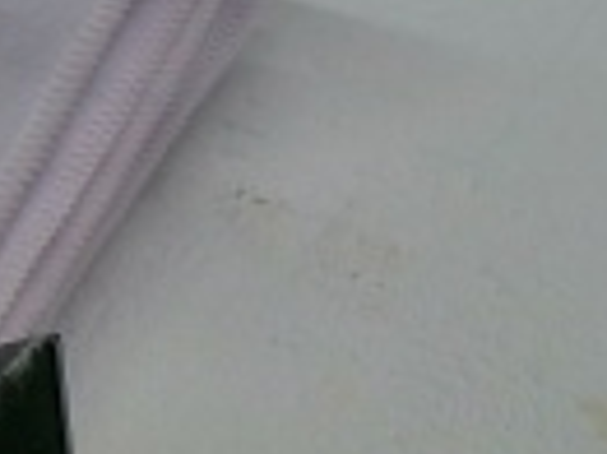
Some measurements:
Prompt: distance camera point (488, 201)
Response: Point (488, 201) sits about 9.1 inches away.

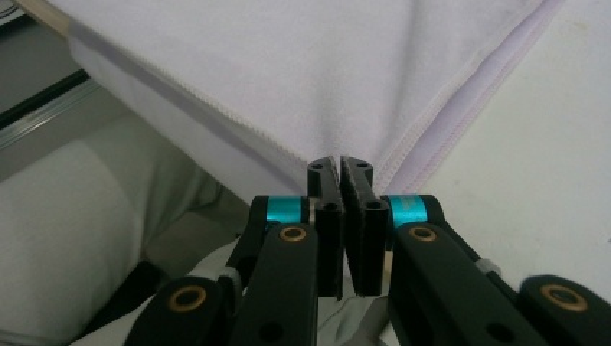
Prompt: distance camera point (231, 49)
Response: Point (231, 49) sits about 7.5 inches away.

